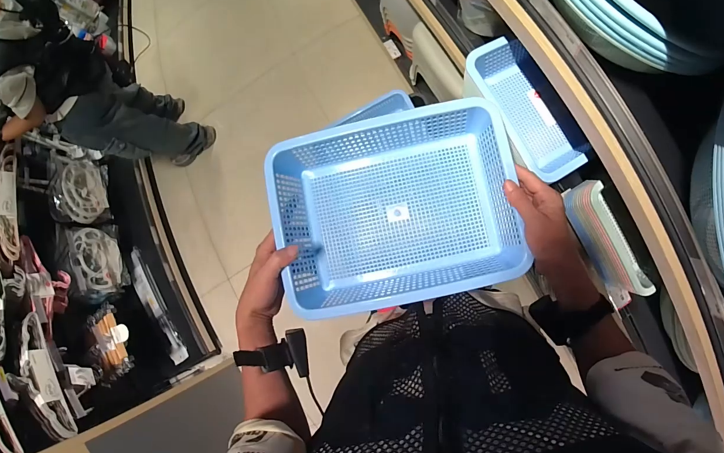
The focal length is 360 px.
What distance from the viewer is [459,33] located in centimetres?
68.6

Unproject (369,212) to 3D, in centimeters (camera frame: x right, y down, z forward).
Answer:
(1.1, -2.0, 52.3)

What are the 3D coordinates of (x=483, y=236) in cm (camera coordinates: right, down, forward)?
(17.1, 1.5, 49.4)

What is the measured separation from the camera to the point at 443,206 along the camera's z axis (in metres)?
0.51

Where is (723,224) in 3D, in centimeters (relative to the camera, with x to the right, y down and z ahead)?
(30.9, 0.9, 19.6)

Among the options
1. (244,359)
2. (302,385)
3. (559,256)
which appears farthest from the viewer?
(302,385)

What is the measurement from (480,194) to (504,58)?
242 millimetres

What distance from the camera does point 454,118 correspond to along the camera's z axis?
460 mm

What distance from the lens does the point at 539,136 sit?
0.53 m

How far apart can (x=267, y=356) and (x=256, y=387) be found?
4.7 centimetres

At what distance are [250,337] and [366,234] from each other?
22.4cm

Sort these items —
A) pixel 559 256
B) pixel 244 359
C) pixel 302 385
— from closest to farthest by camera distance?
pixel 559 256 < pixel 244 359 < pixel 302 385

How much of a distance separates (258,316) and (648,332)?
30.31 inches

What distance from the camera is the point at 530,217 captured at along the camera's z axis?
0.38m

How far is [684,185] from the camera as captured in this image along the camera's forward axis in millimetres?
288

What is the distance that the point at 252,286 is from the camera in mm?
469

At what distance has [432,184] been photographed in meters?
0.51

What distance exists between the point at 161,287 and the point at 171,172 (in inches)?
24.13

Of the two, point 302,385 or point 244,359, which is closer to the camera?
point 244,359

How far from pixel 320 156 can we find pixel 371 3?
1322 mm

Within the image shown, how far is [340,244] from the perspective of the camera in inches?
20.96
